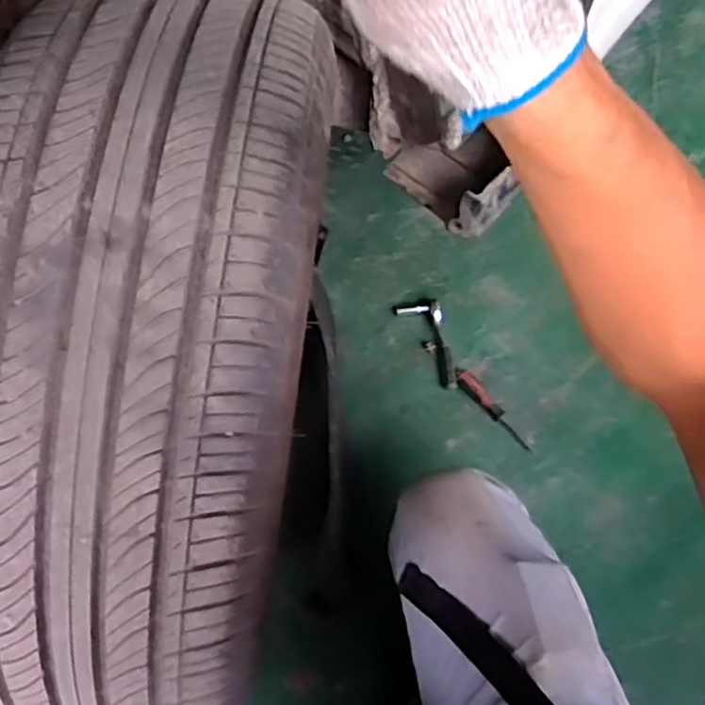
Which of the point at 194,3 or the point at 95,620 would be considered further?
the point at 194,3

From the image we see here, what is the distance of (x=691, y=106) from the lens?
4.548ft

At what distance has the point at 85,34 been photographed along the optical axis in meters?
0.422

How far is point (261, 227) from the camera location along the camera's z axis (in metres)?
0.393

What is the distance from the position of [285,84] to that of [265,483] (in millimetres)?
246

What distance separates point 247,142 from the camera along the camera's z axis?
1.330 ft

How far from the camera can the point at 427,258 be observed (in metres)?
1.131

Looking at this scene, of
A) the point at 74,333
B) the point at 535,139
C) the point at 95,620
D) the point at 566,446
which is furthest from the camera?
the point at 566,446

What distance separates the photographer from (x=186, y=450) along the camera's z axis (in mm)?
377

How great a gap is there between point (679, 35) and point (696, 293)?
1.365 meters

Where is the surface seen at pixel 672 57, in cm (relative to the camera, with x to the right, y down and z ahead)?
(63.0, -58.0, 138.1)

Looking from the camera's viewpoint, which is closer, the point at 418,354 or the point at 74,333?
the point at 74,333

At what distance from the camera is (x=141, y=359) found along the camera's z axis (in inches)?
14.45

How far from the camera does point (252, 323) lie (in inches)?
15.15

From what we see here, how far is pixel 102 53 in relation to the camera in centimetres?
41.3

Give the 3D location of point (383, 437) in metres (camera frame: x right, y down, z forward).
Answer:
(0.045, 0.124, 1.021)

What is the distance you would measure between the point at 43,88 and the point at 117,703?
377 mm

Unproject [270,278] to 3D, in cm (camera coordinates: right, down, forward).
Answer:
(-4.6, -4.1, 39.3)

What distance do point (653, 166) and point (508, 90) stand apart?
0.255 ft

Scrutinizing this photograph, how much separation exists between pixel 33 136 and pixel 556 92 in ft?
0.939

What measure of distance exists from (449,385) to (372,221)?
0.974 feet

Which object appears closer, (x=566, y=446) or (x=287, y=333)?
(x=287, y=333)

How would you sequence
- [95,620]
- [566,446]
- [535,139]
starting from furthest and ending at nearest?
[566,446] → [95,620] → [535,139]
